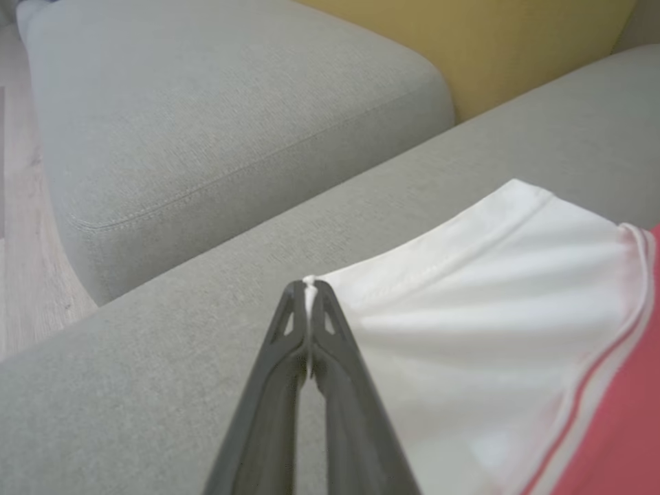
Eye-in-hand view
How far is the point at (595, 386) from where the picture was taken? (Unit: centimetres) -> Roughly 15.8 cm
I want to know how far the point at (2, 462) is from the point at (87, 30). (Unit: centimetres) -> Roughly 80.1 cm
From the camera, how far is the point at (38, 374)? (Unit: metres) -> Roughly 0.193 m
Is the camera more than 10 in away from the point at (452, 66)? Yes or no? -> Yes
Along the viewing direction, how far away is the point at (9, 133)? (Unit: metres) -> Roughly 1.144 m
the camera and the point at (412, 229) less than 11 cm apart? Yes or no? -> No
